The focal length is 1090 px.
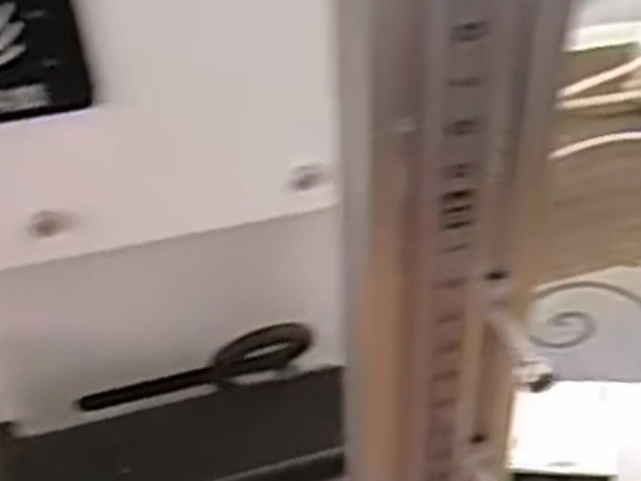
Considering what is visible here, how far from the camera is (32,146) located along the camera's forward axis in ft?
0.947

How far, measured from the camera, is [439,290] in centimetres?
22.8

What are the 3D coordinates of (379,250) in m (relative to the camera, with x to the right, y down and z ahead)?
(0.012, 0.002, 0.222)

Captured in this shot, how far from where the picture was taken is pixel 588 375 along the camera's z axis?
1.769 ft

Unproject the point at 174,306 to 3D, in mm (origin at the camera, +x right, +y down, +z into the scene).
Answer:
(-53, 25, 417)

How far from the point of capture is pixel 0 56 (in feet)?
0.877

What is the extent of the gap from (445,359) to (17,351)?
0.192m

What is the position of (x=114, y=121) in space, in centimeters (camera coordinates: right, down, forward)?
(-5.1, -3.0, 29.0)

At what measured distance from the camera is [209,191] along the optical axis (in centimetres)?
31.1

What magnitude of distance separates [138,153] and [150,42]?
32 millimetres

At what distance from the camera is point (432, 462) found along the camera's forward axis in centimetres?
26.9

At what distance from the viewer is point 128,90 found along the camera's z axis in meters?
0.286

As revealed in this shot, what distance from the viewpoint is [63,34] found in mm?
272

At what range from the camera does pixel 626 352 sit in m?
0.544

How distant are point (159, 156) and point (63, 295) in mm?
112
